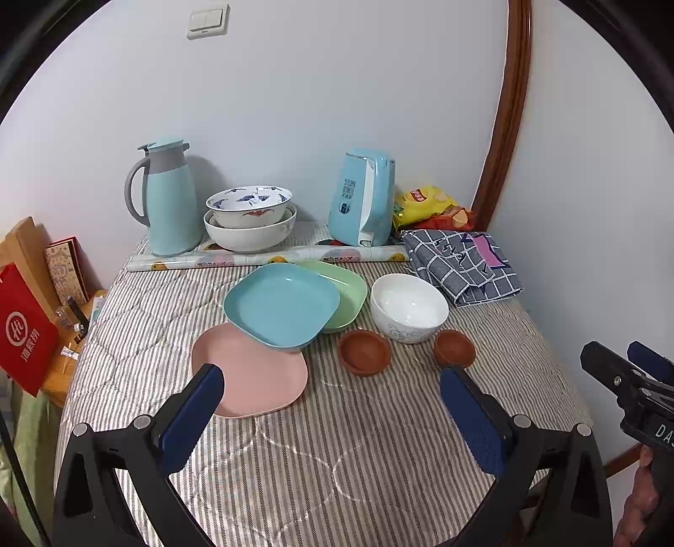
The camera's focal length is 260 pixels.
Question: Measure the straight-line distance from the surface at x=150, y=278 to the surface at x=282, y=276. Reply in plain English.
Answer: The estimated distance from the surface at x=282, y=276 to the surface at x=150, y=278 is 28.5 centimetres.

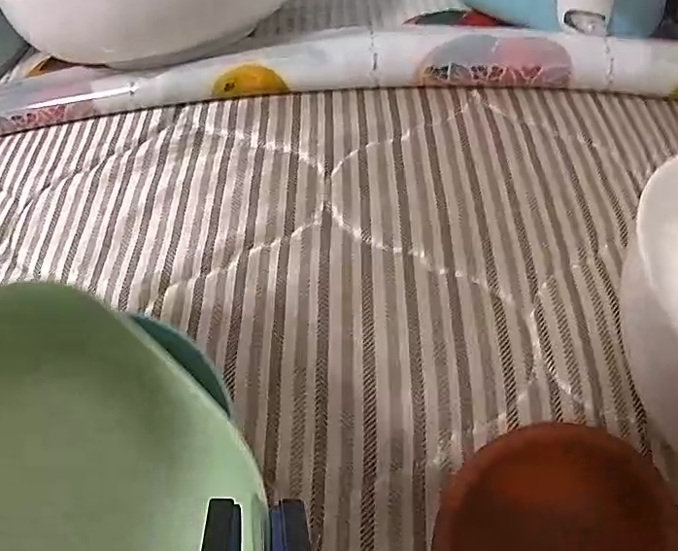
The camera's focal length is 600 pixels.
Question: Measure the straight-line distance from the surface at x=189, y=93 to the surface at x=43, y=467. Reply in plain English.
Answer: The estimated distance from the surface at x=43, y=467 to the surface at x=189, y=93 is 21.0 centimetres.

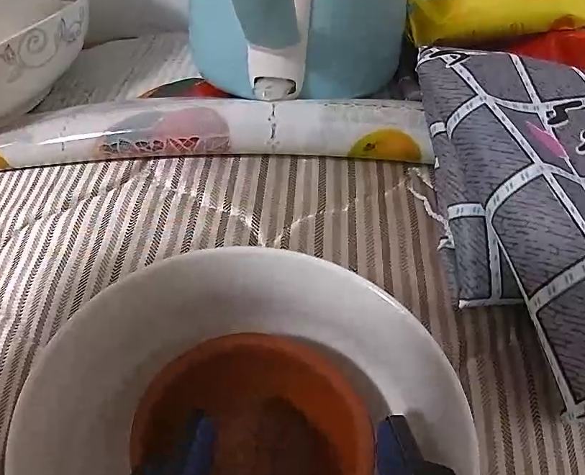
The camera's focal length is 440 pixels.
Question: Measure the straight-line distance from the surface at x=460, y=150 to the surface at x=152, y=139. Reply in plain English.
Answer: The estimated distance from the surface at x=152, y=139 to the surface at x=460, y=150 is 15.7 centimetres.

